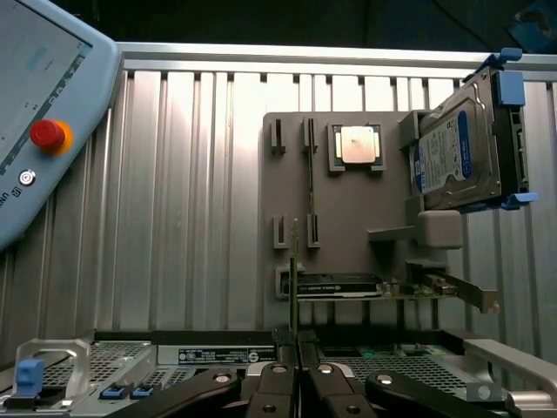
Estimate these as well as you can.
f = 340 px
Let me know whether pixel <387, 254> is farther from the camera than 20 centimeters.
yep
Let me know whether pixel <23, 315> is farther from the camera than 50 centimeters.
nope
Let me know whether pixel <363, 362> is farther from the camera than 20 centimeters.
yep
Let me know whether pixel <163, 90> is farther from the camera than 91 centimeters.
nope
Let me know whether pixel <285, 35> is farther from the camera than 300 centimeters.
nope
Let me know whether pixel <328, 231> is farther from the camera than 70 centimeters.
nope
